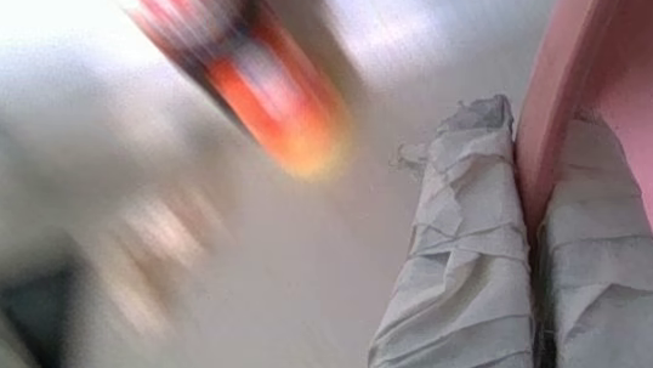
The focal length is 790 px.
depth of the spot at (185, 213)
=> 21.5 in
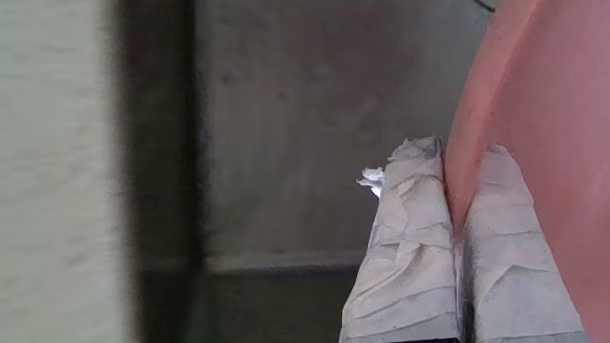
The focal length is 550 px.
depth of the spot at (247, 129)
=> 16.5 in
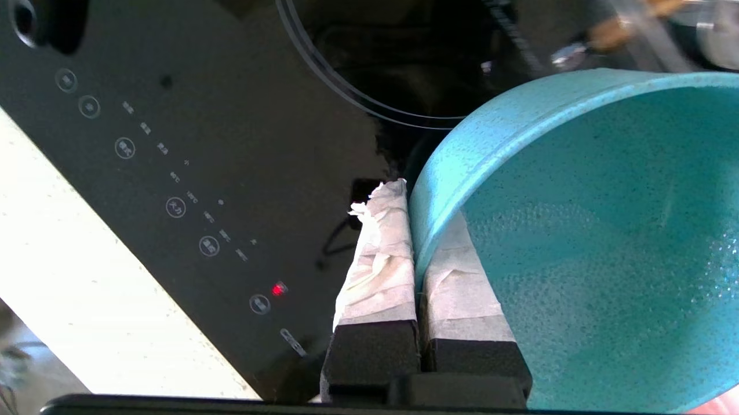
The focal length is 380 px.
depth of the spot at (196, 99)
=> 8.8 in
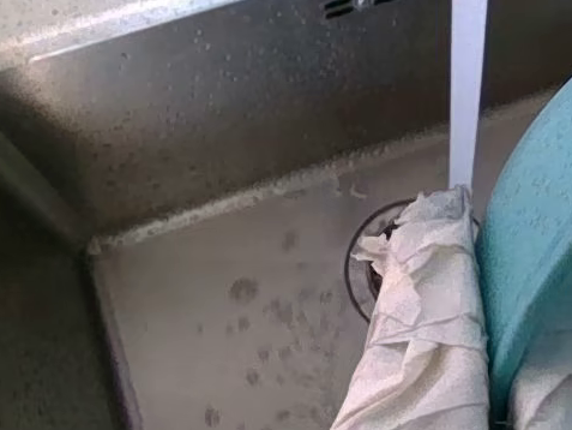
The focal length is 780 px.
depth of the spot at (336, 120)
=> 22.9 in
